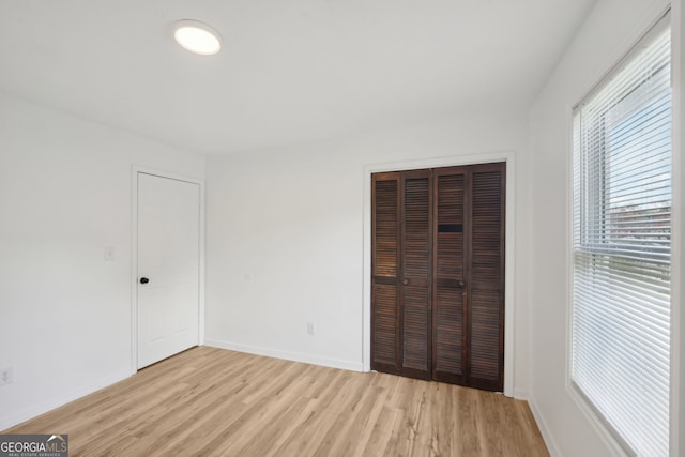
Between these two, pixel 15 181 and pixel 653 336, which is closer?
pixel 653 336

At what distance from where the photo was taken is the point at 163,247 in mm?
3215

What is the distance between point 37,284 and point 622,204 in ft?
12.2

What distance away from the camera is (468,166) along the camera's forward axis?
2578 millimetres

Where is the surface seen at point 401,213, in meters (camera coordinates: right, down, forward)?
(0.58, -0.15, 2.81)

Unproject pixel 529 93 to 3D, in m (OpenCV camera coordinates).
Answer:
(1.38, -1.00, 2.13)

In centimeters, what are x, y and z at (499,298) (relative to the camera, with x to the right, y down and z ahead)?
(135, 60, 248)

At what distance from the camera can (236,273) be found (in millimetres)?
3551

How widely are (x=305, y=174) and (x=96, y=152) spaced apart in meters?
1.92

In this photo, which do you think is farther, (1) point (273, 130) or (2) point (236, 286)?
(2) point (236, 286)

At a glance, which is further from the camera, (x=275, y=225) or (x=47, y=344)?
(x=275, y=225)

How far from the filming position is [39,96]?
2145 mm

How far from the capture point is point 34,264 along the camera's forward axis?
2229 millimetres

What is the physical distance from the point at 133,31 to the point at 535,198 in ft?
9.14

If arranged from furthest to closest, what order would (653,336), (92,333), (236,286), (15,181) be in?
(236,286), (92,333), (15,181), (653,336)

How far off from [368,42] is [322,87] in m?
0.55

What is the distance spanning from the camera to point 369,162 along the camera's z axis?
9.60ft

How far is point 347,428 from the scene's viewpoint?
207 centimetres

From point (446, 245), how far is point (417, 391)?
1317 mm

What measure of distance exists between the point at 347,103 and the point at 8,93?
8.14ft

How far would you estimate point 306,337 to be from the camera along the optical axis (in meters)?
3.17

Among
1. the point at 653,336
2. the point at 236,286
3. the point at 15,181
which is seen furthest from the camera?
the point at 236,286

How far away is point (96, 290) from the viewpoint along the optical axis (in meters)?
2.61
